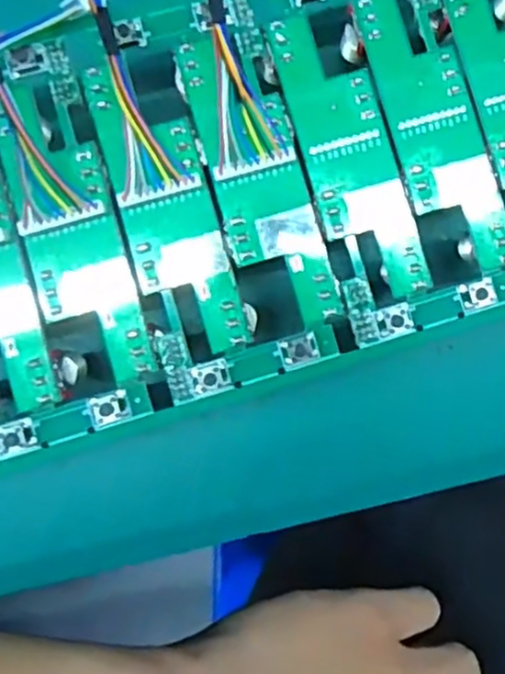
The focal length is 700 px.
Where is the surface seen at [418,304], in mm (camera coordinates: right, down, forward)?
(45, -9, 187)

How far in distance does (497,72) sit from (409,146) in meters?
0.033

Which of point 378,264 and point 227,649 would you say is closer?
point 378,264

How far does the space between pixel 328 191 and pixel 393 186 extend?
1.8 centimetres

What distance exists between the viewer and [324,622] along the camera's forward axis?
26.6cm

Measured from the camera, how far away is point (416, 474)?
0.234 m

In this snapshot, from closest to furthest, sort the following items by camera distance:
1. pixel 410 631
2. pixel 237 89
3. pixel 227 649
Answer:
pixel 237 89 < pixel 227 649 < pixel 410 631

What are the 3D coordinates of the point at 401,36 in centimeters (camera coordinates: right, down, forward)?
(4.1, -8.3, 18.2)

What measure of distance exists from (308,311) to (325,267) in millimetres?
13

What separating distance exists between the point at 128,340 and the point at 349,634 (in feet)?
0.487

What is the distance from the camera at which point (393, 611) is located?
286 mm

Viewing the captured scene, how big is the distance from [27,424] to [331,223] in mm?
93

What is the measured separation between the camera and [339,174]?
0.185 metres

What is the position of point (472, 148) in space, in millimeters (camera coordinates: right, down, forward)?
(61, -52, 183)

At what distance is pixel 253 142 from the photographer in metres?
0.176

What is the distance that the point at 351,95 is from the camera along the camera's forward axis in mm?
182

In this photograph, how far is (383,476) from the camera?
23.5 centimetres

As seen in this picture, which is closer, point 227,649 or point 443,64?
point 443,64

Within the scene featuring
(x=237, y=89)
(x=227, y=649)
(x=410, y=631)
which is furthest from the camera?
(x=410, y=631)

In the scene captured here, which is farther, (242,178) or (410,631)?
(410,631)

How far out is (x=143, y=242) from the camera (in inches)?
7.33

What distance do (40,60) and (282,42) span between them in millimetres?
64

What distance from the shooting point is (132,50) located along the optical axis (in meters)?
0.182
